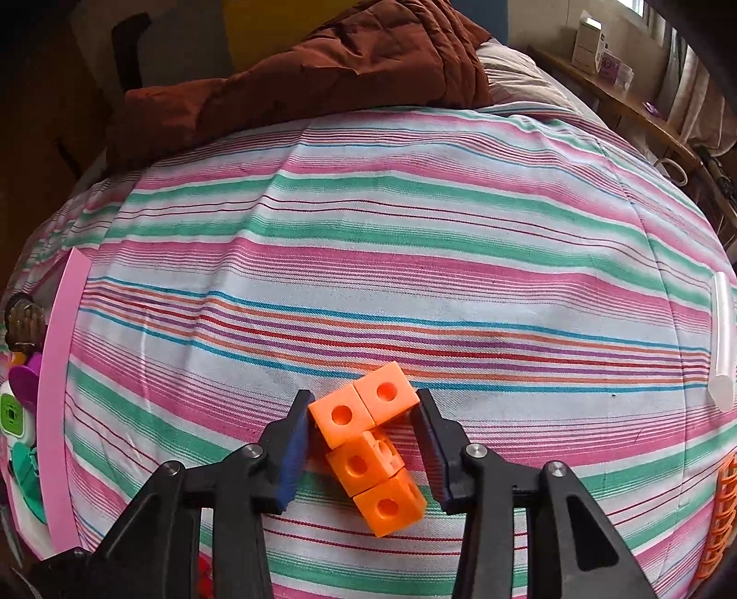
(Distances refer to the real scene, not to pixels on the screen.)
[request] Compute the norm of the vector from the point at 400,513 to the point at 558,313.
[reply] 0.126 meters
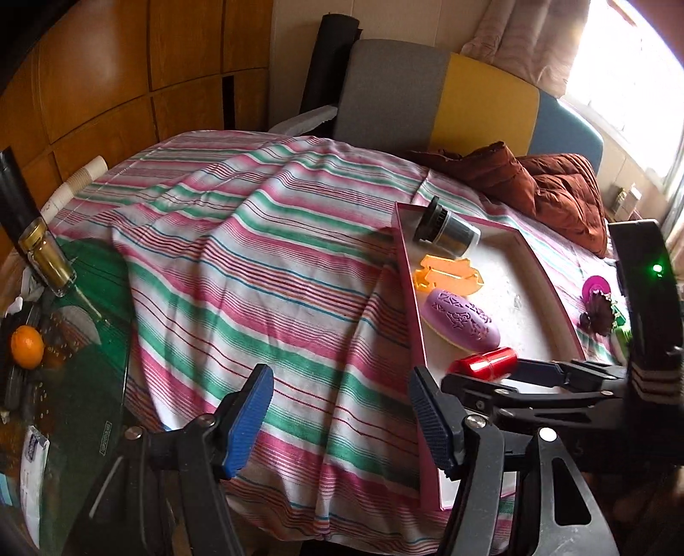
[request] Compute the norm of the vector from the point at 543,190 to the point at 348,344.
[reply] 0.541 meters
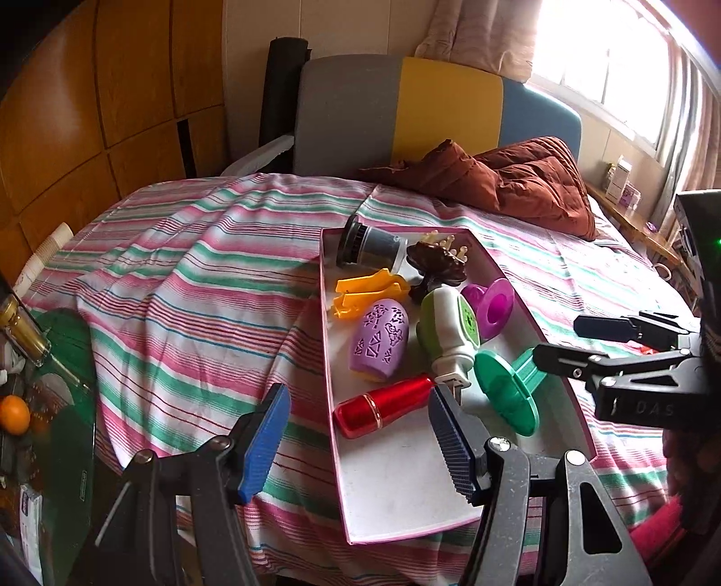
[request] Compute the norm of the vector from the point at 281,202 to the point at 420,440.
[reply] 0.399 meters
